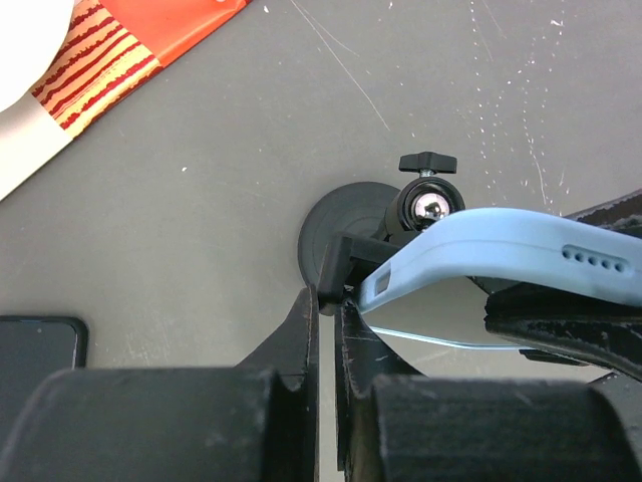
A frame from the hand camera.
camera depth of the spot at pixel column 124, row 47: 31.5 centimetres
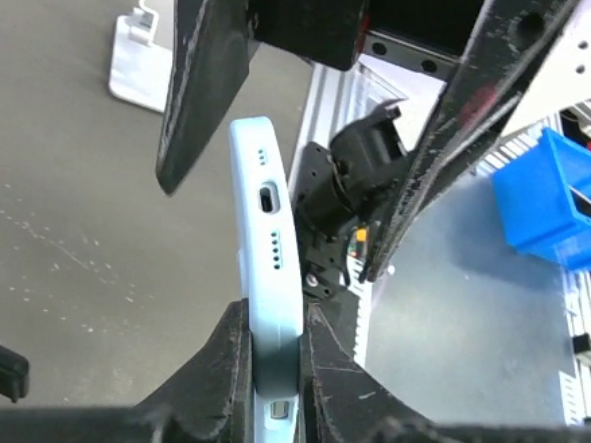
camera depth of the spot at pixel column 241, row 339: 11.2 centimetres
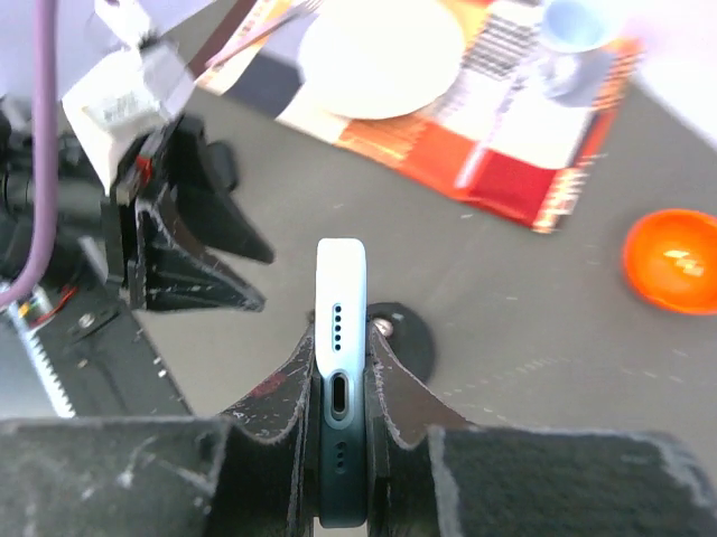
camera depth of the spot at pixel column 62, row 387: 52.0 centimetres
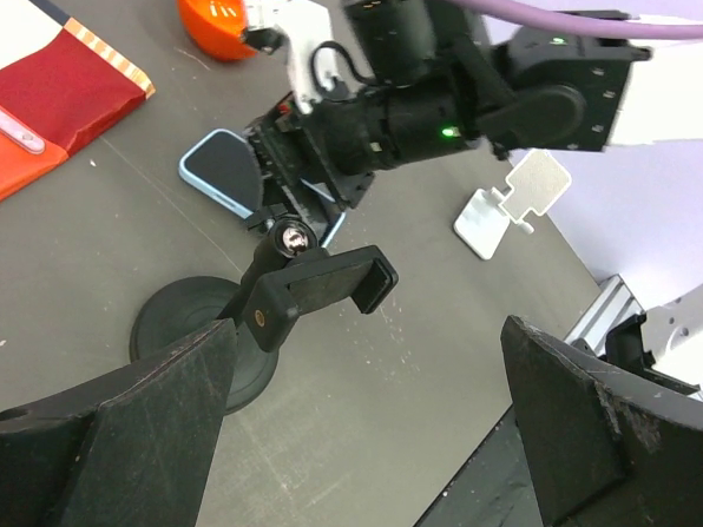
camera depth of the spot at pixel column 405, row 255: 52.7 centimetres
